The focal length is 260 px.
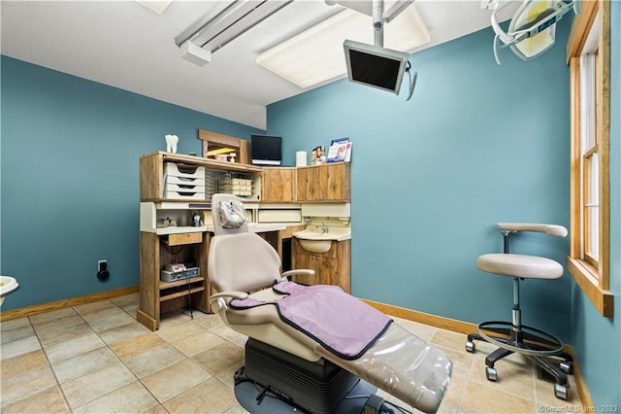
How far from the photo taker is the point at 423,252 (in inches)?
111

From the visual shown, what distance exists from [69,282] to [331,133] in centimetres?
391

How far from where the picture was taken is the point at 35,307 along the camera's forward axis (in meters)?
3.12

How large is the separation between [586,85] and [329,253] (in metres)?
2.73

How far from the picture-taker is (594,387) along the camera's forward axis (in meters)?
1.46

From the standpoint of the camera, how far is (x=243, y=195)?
3.80 metres

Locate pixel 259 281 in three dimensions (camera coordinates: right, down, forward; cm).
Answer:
(-40, 59, 209)

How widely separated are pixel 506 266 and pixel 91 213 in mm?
4699

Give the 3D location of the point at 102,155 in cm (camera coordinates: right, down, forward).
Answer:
(-291, -71, 369)

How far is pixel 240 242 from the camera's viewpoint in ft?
6.82

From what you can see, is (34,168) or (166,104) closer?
(34,168)

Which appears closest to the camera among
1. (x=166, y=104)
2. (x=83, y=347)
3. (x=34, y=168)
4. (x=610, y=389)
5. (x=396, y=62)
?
(x=610, y=389)

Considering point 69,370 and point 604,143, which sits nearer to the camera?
point 604,143

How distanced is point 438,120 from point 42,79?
4.68 meters

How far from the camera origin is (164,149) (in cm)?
427

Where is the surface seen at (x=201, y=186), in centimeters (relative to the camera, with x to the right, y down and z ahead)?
(-135, -26, 325)

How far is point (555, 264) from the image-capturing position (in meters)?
1.77

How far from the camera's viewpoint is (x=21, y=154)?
3088 mm

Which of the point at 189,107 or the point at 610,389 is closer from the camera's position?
the point at 610,389

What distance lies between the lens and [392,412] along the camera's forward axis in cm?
152

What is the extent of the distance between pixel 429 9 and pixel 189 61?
242 cm

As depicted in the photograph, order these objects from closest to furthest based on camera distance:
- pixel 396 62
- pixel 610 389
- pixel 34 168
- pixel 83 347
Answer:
pixel 610 389 → pixel 396 62 → pixel 83 347 → pixel 34 168

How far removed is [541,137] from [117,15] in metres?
3.83
